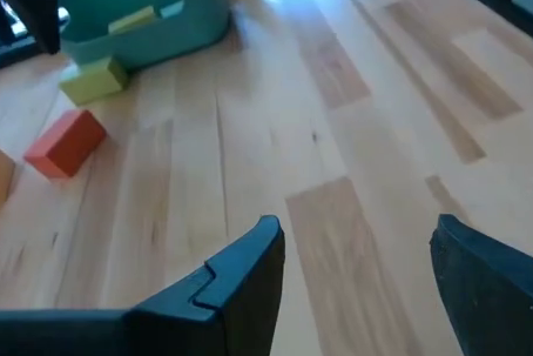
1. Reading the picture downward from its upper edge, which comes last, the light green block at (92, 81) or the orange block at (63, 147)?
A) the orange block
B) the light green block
A
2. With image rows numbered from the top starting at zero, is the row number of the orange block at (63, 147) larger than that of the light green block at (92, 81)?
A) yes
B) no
A
